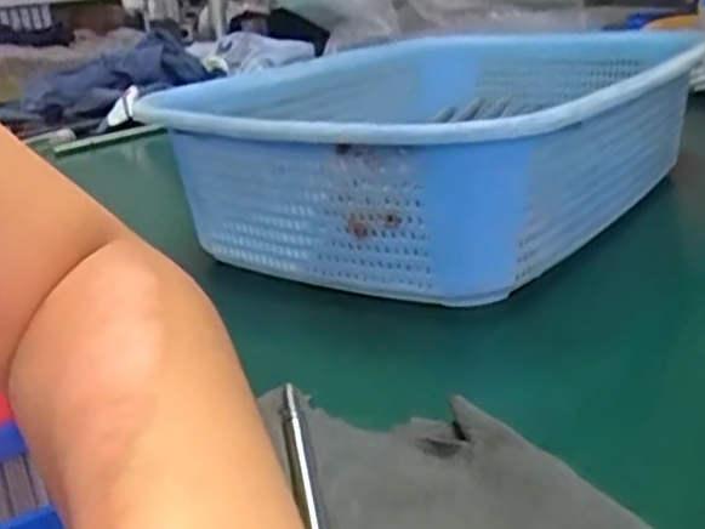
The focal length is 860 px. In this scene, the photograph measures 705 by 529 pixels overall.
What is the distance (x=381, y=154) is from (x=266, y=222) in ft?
0.28

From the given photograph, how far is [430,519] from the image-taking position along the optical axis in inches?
9.64

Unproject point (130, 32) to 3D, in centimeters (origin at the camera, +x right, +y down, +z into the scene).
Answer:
(-35.0, -36.6, 137.2)

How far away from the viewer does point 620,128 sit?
418mm

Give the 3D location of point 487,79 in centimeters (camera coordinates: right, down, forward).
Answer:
(9.5, -13.1, 60.5)

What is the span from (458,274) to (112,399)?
0.614 ft

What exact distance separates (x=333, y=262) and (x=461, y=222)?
7.3cm

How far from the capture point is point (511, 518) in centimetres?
23.5

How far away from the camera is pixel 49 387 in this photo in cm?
25.4

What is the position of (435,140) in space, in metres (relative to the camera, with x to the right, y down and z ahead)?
(0.033, -0.050, 0.342)

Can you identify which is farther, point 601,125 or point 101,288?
point 601,125

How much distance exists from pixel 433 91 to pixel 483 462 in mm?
401

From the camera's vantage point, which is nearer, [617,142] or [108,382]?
[108,382]

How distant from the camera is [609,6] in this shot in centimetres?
103.4

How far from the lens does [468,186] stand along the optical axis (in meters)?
0.35

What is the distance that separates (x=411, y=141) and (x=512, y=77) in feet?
0.90

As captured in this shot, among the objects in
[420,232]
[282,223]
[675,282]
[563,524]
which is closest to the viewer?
[563,524]

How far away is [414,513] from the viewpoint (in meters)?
0.25

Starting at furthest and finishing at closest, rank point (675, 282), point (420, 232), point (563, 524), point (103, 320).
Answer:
point (675, 282), point (420, 232), point (103, 320), point (563, 524)

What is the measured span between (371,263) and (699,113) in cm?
45.8

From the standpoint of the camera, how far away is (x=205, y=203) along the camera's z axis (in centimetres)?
44.0

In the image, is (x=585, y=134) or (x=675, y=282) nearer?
(x=585, y=134)

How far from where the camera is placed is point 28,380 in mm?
270
